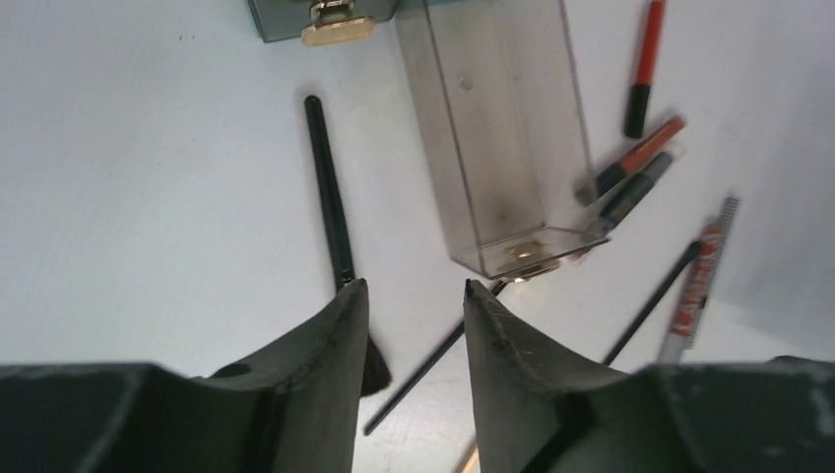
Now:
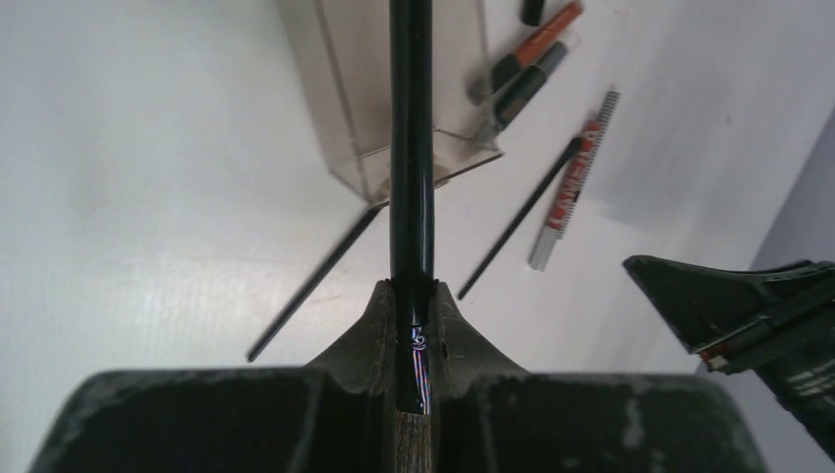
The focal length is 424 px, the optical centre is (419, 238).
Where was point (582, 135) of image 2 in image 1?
[701, 239]
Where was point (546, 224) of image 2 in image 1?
[671, 330]
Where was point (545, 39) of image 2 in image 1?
[650, 149]
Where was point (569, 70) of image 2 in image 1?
[678, 176]
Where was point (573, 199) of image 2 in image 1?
[700, 304]
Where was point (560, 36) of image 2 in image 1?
[665, 147]
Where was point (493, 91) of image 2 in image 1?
[600, 195]
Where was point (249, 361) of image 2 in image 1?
[365, 433]
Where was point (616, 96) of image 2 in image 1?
[736, 202]
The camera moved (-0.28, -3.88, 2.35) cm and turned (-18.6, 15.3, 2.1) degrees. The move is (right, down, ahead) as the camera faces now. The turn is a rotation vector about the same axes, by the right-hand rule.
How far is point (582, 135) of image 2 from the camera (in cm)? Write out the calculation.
Same point in image 1: (701, 239)
Lens distortion: small
With the camera's turn undone = (701, 239) rotated by (18.6, -15.3, -2.1) degrees = (566, 97)
Parallax in y = 97 - 135 = -38 px
Pixels from centre = 97 - 238 = -141 px
Depth = (focal length × move down - pixels from centre × move ahead) / parallax = (424 × (-3.88) - (-141) × 2.35) / (-38) = (-1645.12 - (-331.35)) / (-38) = -1313.77 / (-38) = 34.6 cm
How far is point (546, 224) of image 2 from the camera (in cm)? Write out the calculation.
Same point in image 1: (671, 330)
Lens distortion: small
With the camera's turn undone = (671, 330) rotated by (18.6, -15.3, -2.1) degrees = (534, 181)
Parallax in y = 181 - 224 = -43 px
Pixels from centre = 181 - 238 = -57 px
Depth = (focal length × move down - pixels from centre × move ahead) / parallax = (424 × (-3.88) - (-57) × 2.35) / (-43) = (-1645.12 - (-133.95)) / (-43) = -1511.17 / (-43) = 35.1 cm
